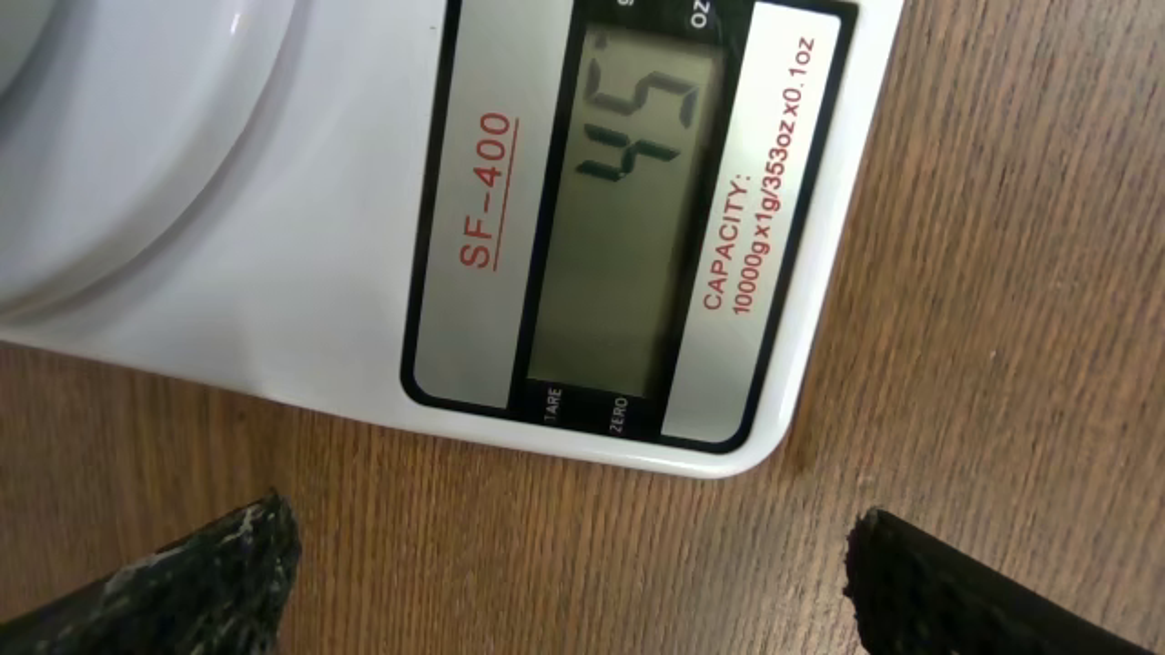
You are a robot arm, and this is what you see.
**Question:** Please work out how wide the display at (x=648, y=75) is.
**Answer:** 2.0 cm

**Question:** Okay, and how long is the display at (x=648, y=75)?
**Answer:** 5.2 cm

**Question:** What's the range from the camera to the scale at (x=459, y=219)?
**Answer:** 8.7 cm

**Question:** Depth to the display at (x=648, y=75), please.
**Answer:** 8.3 cm

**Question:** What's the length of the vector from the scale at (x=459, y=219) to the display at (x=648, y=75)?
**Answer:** 3.4 cm

